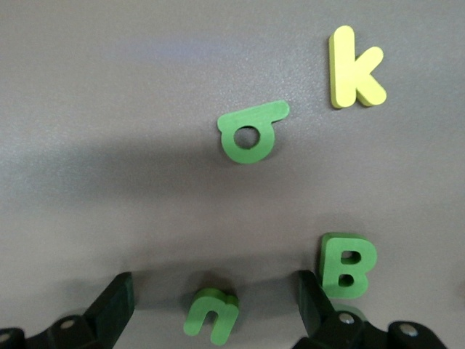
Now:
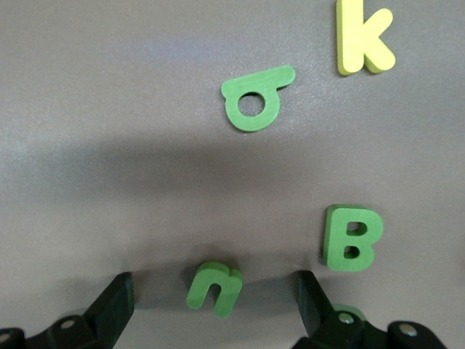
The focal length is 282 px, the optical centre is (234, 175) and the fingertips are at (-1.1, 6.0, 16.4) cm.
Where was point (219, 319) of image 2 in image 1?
[217, 344]
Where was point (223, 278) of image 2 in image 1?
[220, 305]
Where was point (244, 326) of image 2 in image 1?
out of view
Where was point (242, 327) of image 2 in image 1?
out of view
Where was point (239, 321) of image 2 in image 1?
[237, 342]
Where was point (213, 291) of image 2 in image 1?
[210, 318]
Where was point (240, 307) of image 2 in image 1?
[237, 332]
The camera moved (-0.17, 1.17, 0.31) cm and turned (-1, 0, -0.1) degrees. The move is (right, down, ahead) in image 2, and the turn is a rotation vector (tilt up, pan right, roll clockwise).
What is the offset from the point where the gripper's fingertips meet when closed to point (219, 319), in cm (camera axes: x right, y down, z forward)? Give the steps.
Same point in image 1: (217, 344)
Lens distortion: small
With the camera's turn undone = (217, 344) rotated by (1, 0, 0.1) degrees = (217, 337)
Parallax in y = 337 − 319 = 18 px
Pixels from centre = 337 − 175 = 162 px
Depth = (focal length × move down − pixels from centre × move ahead) ÷ parallax = (282 × 1.17 − 162 × 0.31) ÷ 18 = (329.94 − 50.22) ÷ 18 = 279.72 ÷ 18 = 15.5 cm
Right of the camera = (x − centre x) × depth ÷ focal length = (219 − 234) × 15.5 ÷ 282 = -0.8 cm
Down from the camera = (y − centre y) × depth ÷ focal length = (319 − 175) × 15.5 ÷ 282 = 7.9 cm
Offset = (right, down, depth) − fingertips = (-0.8, 7.9, 15.5) − (-1.1, 6.0, 16.4) = (0.3, 1.9, -0.9) cm
If I closed now, would that point be between the fingertips? no
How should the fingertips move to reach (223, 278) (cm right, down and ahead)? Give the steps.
Same point in image 1: (220, 305)
Lens distortion: small
With the camera's turn undone = (220, 305) rotated by (1, 0, 0.1) degrees = (220, 299)
Parallax in y = 299 − 278 = 21 px
Pixels from centre = 299 − 175 = 124 px
Depth = (focal length × move down − pixels from centre × move ahead) ÷ parallax = (282 × 1.17 − 124 × 0.31) ÷ 21 = (329.94 − 38.44) ÷ 21 = 291.5 ÷ 21 = 13.9 cm
Right of the camera = (x − centre x) × depth ÷ focal length = (223 − 234) × 13.9 ÷ 282 = -0.5 cm
Down from the camera = (y − centre y) × depth ÷ focal length = (278 − 175) × 13.9 ÷ 282 = 5.1 cm
Offset = (right, down, depth) − fingertips = (-0.5, 5.1, 13.9) − (-1.1, 6.0, 16.4) = (0.6, -0.9, -2.5) cm
If I closed now, would that point be between the fingertips? maybe
